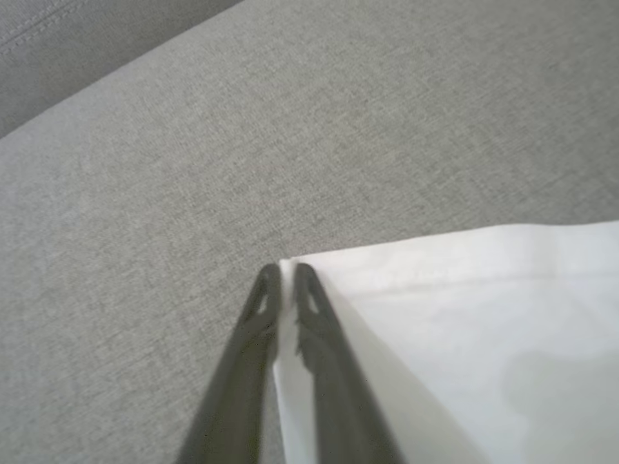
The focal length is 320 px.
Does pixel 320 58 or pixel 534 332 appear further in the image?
pixel 320 58

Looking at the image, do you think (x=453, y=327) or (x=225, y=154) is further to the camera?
(x=225, y=154)

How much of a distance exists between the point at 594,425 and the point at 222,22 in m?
0.219

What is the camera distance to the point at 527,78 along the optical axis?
12.8cm

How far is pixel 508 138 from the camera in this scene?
0.392 feet

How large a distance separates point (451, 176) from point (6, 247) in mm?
182

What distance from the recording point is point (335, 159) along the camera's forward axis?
121 millimetres

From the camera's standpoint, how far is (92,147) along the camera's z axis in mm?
137

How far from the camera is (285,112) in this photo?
131 millimetres

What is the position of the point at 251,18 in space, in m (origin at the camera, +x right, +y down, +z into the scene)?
(-0.029, -0.108, 0.159)

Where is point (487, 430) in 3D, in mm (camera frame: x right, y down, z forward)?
(51, 57, 89)

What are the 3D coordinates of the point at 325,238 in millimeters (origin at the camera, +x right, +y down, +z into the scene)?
(5, 2, 111)

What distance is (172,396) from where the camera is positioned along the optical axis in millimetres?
98

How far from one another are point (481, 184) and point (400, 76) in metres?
0.055

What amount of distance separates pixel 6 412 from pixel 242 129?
0.139 meters

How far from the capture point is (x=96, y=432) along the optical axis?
3.77 inches

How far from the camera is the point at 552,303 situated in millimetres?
96

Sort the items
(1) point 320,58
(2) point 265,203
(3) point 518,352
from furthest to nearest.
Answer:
(1) point 320,58
(2) point 265,203
(3) point 518,352

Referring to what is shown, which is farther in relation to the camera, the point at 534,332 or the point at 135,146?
the point at 135,146

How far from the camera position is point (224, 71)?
0.144 meters

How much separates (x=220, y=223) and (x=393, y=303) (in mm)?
67

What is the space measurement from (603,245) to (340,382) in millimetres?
95

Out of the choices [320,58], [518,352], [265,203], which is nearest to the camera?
[518,352]
